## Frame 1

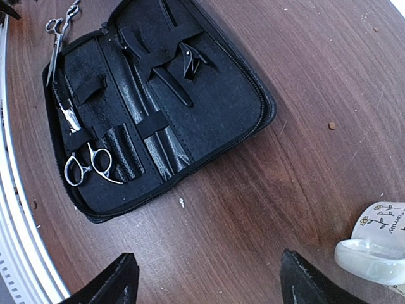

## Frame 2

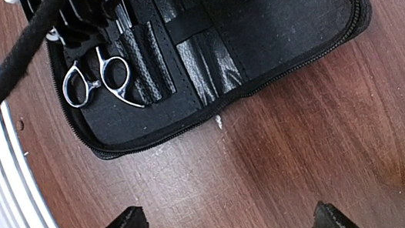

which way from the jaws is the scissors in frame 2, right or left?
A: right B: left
B: left
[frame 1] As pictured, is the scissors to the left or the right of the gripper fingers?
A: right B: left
B: left
